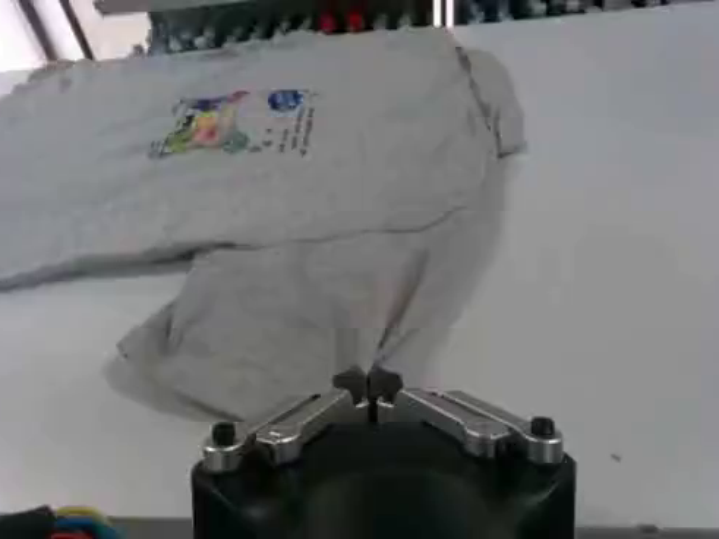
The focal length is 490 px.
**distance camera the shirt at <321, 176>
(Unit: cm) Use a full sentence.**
In this image, the depth of the shirt at <321, 176> is roughly 37.9 cm.

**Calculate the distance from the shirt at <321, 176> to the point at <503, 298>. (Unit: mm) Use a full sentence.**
In the real scene, the shirt at <321, 176> and the point at <503, 298> are separated by 178 mm, point to point.

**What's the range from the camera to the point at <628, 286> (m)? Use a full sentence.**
The camera is separated from the point at <628, 286> by 0.263 m.

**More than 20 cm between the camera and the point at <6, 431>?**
Yes

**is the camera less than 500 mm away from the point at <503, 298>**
Yes

